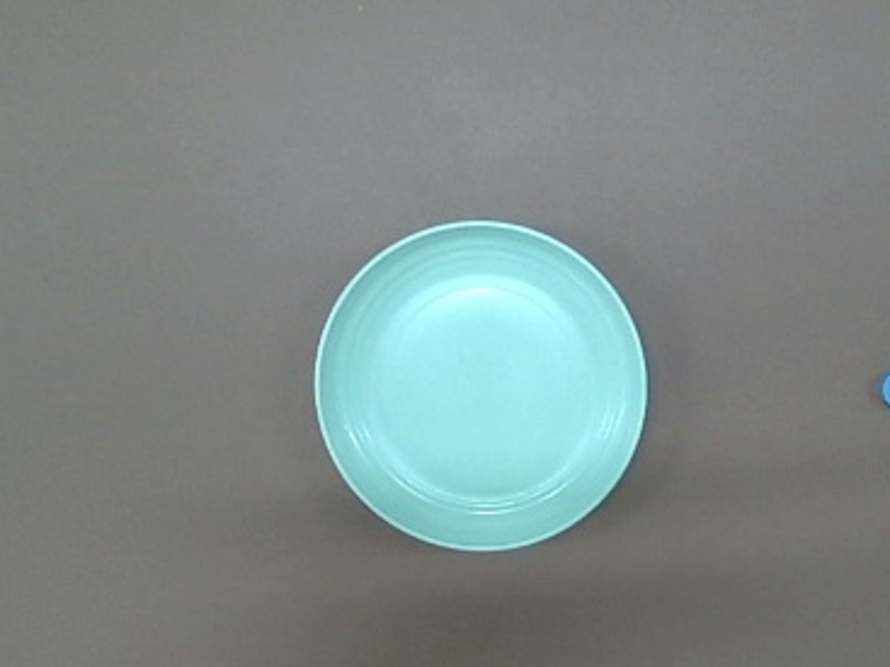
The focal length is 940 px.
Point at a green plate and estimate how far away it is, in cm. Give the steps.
Pixel: (478, 365)
Edges: (316, 385), (646, 385)
Size in the image = 646 - 316 = 330 px
True size ≈ 19.6 cm
Distance = focal length × true size / size in the image = 940 × 19.6 / 330 = 55.8 cm
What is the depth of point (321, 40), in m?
0.550
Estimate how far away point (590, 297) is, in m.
0.558
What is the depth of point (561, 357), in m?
0.575
